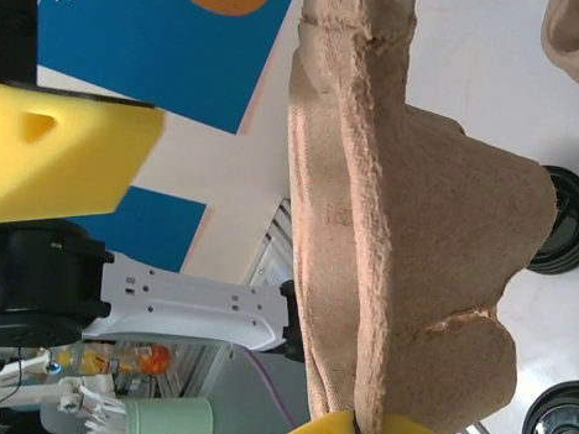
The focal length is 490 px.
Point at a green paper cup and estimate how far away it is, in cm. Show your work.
Position in the image: (184, 419)
Edge pixels: (126, 429), (212, 429)
Size in pixels = 212 - 126 = 86 px
Physical size ~ 15.1 cm
Depth = focal length * physical size / size in pixels = 490 * 15.1 / 86 = 86.0 cm
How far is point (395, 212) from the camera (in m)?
0.081
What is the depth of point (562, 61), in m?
0.389
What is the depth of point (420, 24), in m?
0.658
